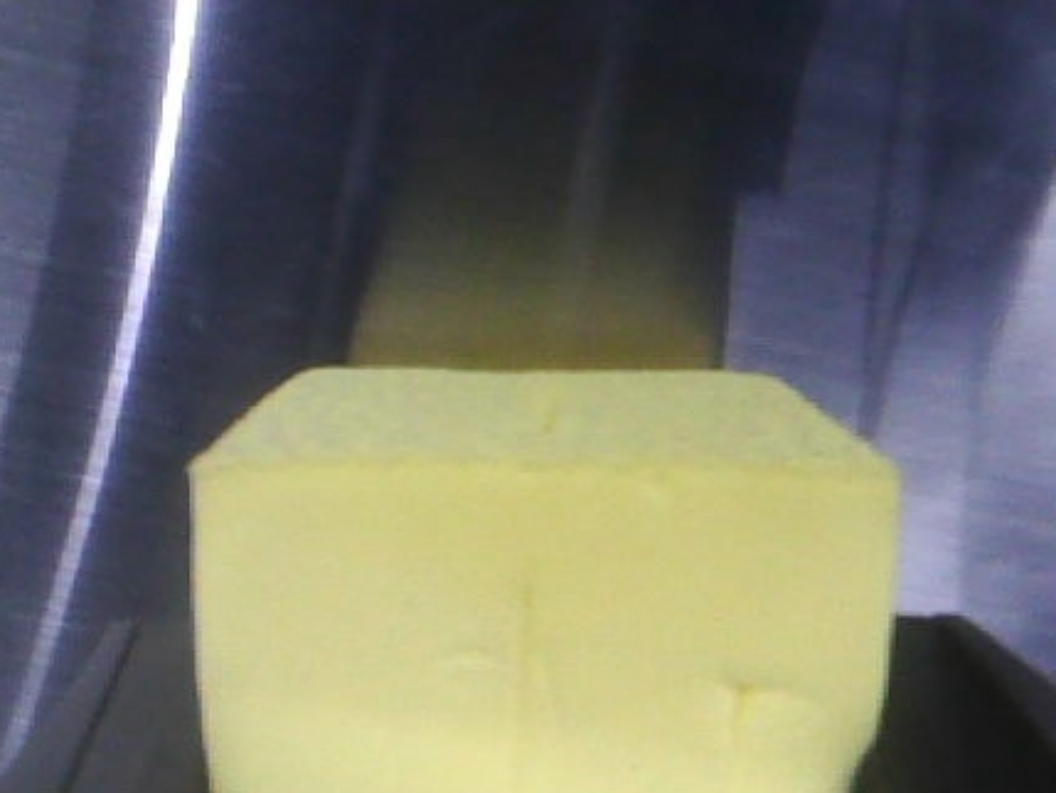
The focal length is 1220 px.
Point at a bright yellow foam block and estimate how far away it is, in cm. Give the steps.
Position in the image: (545, 629)
Endpoints: (203, 687), (882, 687)
Apparent size = 882 − 203 = 679 px
Physical size ≈ 4.9 cm
Distance = focal length × physical size / apparent size = 1220 × 4.9 / 679 = 8.8 cm
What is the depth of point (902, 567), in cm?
15.3
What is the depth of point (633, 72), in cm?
14.0
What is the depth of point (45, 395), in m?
0.153
